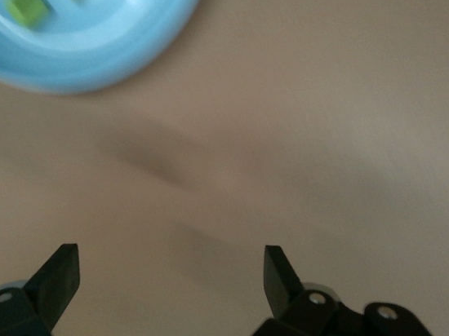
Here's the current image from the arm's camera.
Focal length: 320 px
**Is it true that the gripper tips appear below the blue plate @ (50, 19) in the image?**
yes

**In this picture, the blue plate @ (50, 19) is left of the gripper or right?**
left

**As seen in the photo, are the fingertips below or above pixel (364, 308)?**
above

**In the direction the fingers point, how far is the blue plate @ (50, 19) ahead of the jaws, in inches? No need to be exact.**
2 in

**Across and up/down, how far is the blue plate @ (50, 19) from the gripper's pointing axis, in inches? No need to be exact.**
left: 3 in, up: 5 in

